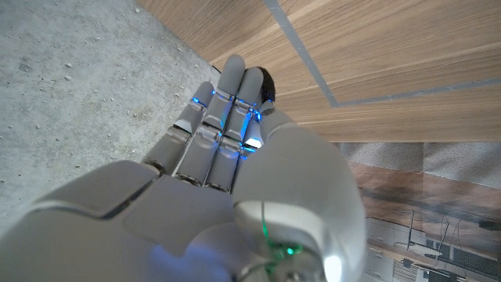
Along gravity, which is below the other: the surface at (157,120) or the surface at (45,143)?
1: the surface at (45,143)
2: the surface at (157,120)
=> 2: the surface at (157,120)
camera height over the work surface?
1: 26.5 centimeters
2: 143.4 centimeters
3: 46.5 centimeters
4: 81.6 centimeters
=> 1: 26.5 centimeters
